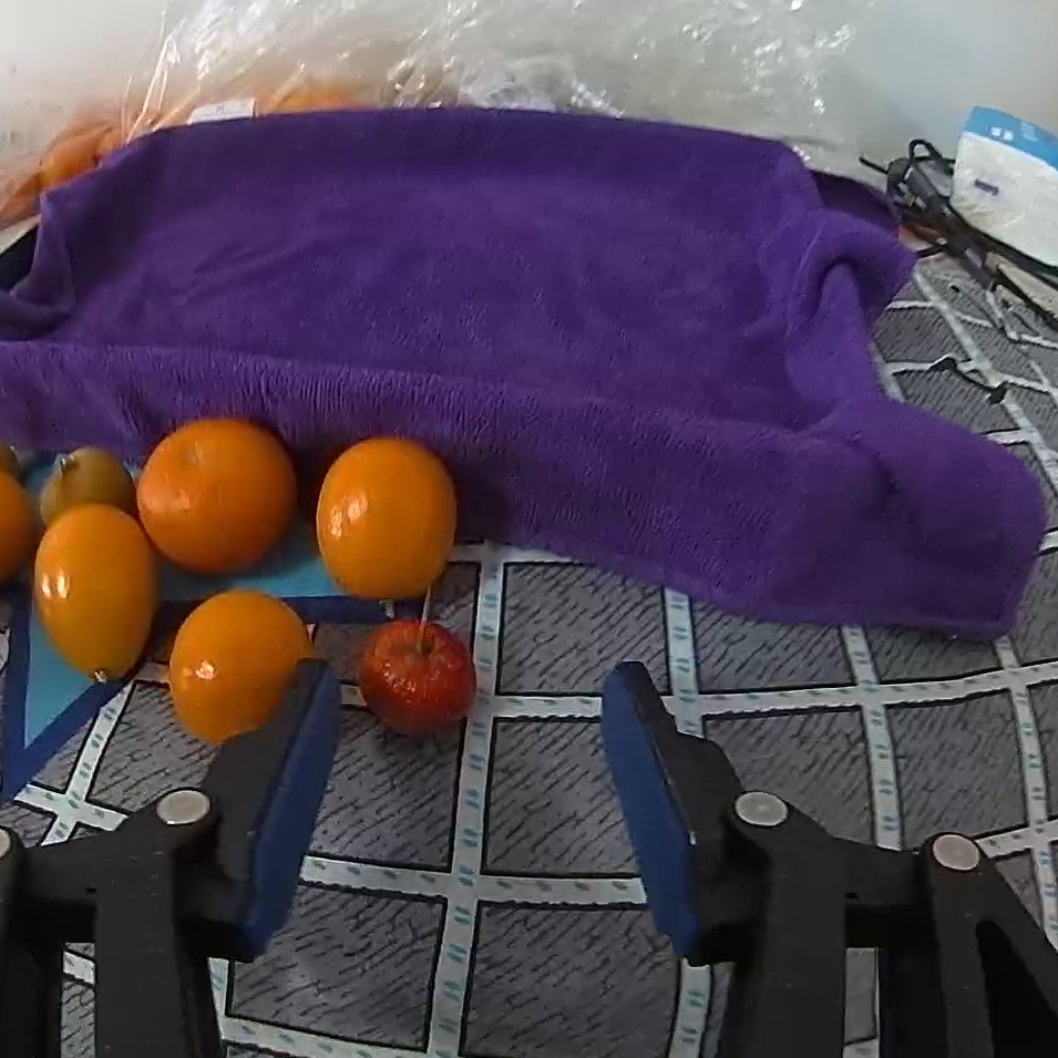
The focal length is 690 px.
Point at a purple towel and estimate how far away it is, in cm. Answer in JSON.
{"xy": [620, 321], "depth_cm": 21.0}
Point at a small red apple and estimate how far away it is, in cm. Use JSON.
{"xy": [417, 677], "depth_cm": 12.7}
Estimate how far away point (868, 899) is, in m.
0.061
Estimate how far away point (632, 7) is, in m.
0.296
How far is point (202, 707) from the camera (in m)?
0.118
